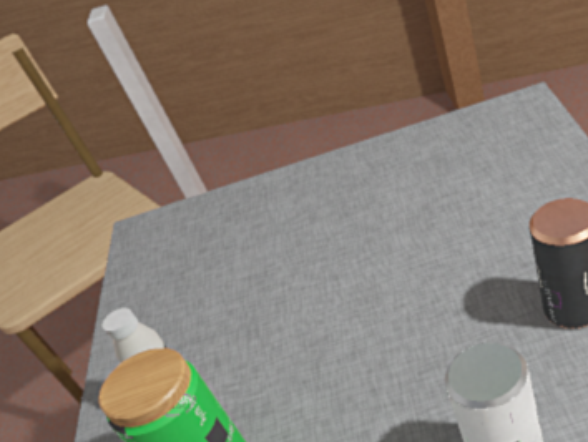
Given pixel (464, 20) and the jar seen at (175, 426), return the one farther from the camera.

pixel (464, 20)

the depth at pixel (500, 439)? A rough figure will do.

approximately 54 centimeters

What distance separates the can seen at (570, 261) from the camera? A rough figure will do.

approximately 63 centimeters

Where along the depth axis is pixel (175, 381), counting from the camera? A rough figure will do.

approximately 62 centimeters

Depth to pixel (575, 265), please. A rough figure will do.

approximately 64 centimeters

